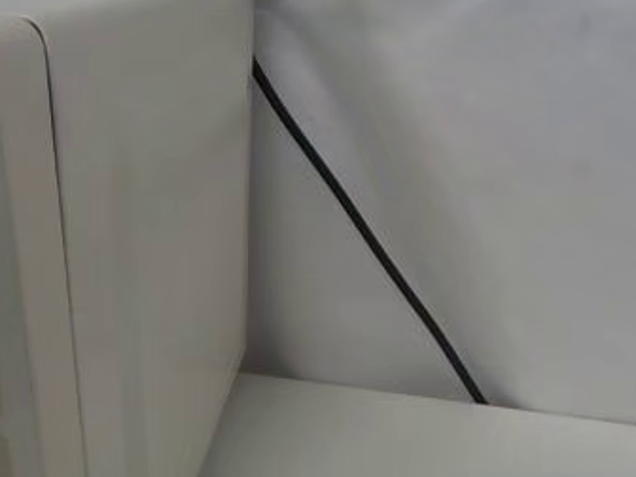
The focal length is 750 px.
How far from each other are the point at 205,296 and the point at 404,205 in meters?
0.152

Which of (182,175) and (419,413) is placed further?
(419,413)

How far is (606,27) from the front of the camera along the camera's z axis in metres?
0.392

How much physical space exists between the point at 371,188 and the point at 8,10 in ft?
0.996

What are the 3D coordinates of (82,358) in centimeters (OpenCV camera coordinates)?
(-6.4, 3.3, 19.6)

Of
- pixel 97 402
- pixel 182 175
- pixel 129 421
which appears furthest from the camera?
pixel 182 175

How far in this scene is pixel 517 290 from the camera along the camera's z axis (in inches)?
17.98

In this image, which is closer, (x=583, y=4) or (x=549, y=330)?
(x=583, y=4)

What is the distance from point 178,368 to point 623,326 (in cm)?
27.9

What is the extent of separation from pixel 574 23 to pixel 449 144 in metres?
0.085

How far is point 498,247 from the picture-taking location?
0.449 m

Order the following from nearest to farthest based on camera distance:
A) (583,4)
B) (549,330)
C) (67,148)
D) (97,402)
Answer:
(67,148), (97,402), (583,4), (549,330)

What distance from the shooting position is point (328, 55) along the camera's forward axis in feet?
1.390

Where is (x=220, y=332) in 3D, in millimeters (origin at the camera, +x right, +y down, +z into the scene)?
(-53, 51, 401)

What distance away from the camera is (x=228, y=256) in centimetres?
40.3

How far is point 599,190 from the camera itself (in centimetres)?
42.5

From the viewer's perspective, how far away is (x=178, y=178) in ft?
0.925

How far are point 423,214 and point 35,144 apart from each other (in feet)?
1.026

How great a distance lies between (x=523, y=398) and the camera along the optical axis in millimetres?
486

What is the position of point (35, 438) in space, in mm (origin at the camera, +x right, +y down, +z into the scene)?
(-73, 51, 183)

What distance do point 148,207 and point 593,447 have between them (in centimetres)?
33.4

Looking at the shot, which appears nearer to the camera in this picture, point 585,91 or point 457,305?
point 585,91

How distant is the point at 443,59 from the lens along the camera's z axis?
411mm
